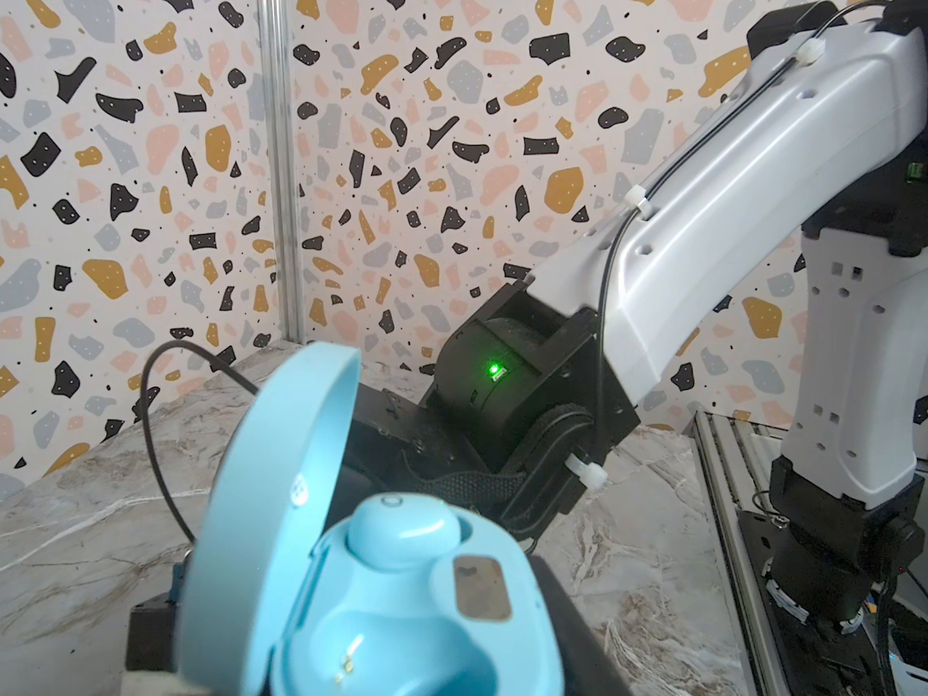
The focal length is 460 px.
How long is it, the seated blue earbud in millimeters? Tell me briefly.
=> Probably 21 millimetres.
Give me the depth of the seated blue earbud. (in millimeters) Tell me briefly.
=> It's about 82 millimetres away.
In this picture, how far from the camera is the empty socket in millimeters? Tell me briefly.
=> The depth is 68 millimetres.
